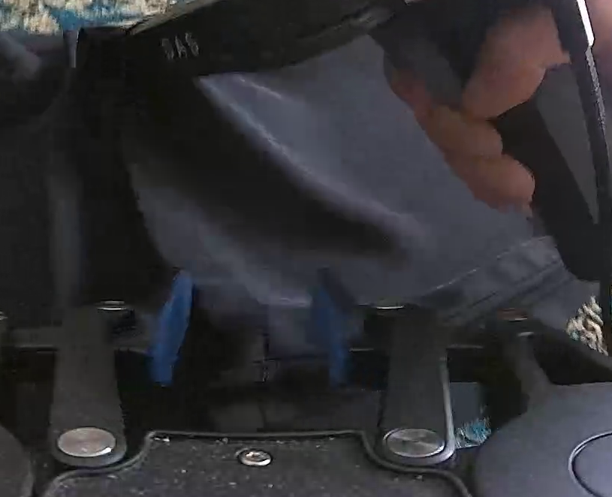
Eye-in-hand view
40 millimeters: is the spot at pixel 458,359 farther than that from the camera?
Yes.
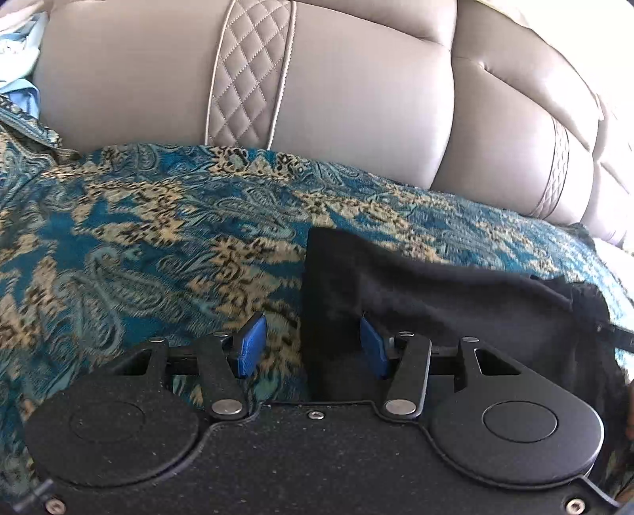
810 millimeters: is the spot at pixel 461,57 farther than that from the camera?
No.
